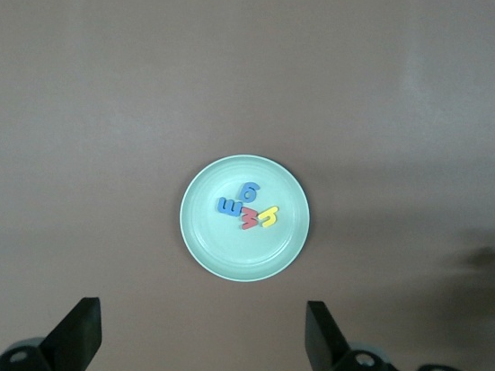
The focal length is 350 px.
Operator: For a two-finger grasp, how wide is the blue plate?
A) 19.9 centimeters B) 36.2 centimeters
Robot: A) 19.9 centimeters
